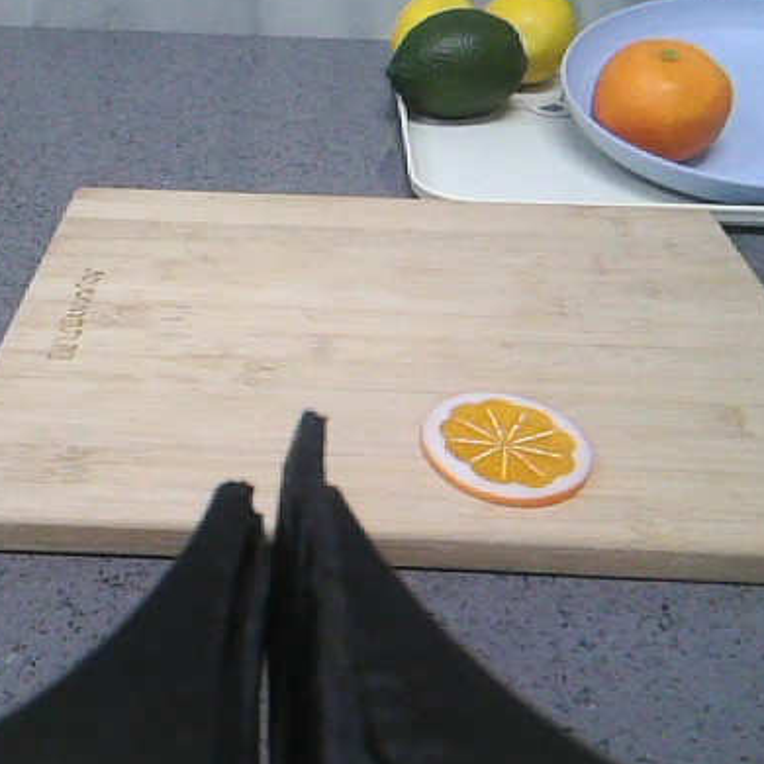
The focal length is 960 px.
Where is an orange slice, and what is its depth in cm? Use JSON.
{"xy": [510, 451], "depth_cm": 33.5}
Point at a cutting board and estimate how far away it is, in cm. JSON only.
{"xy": [183, 320], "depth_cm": 40.6}
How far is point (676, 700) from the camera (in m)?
0.278
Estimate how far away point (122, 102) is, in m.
0.661
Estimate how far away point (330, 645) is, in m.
0.080
